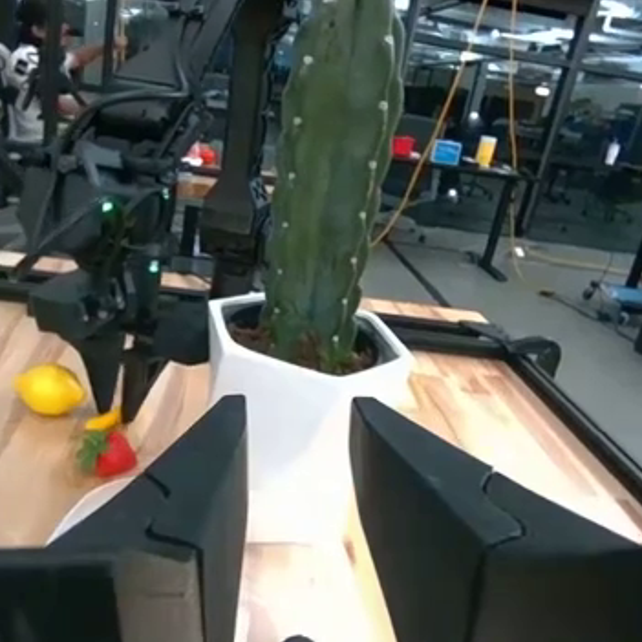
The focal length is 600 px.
the lemon at x=50, y=388 aperture needed = 0.046 m
the strawberry physical width = 0.036 m
the strawberry range from camera = 0.442 m
